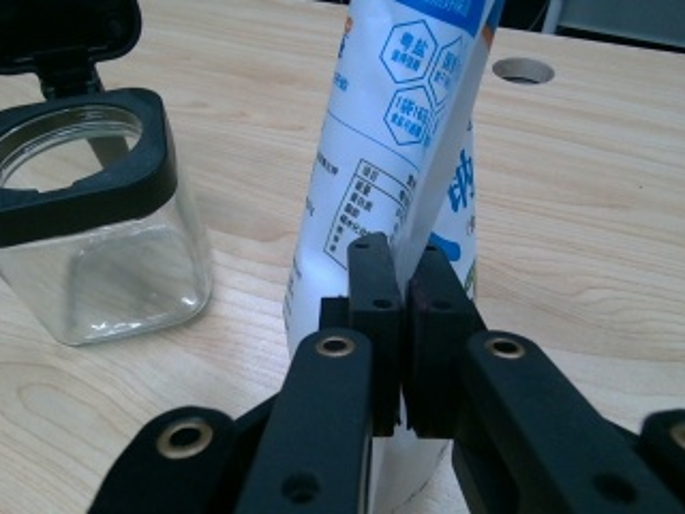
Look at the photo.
Is the point at (67,337) in excess of 30 centimetres from the lens?
=> No
For this image, is the camera closer to the point at (439,234) or not, when compared with the point at (105,309)?
=> Yes
For the point at (123,440) and the point at (512,198), whose distance to the camera is larger? Use a full sentence.
=> As for the point at (123,440) and the point at (512,198), the farther away is the point at (512,198).
